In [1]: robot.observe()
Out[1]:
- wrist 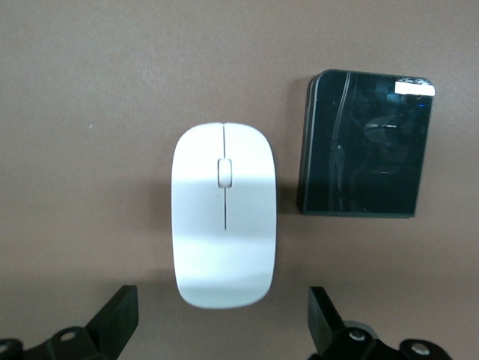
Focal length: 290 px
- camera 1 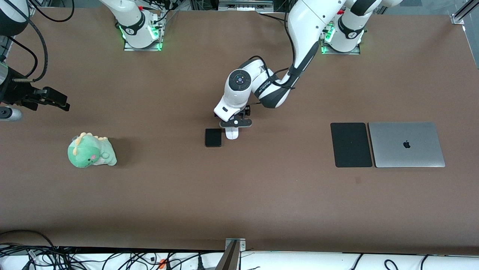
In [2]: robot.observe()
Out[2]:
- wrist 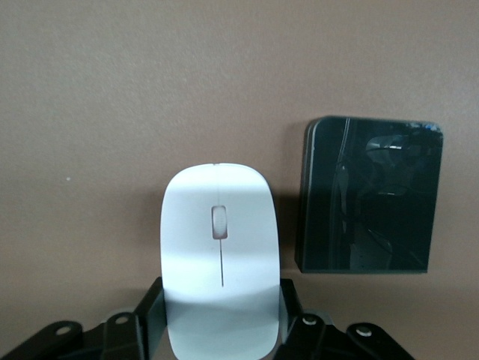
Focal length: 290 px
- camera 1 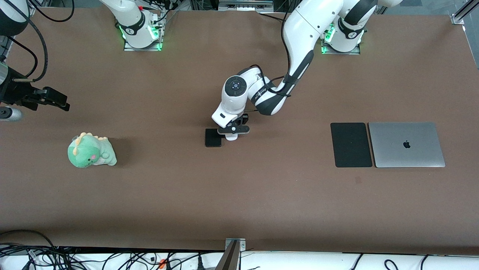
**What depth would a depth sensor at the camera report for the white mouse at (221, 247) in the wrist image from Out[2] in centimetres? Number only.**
13.7

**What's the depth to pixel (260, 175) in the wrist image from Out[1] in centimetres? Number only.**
15.5

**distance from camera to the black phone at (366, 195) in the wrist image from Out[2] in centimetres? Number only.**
15.0

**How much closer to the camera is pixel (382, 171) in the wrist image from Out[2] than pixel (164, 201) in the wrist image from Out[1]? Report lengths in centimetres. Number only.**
2.5

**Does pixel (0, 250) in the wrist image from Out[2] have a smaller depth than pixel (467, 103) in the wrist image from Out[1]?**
yep

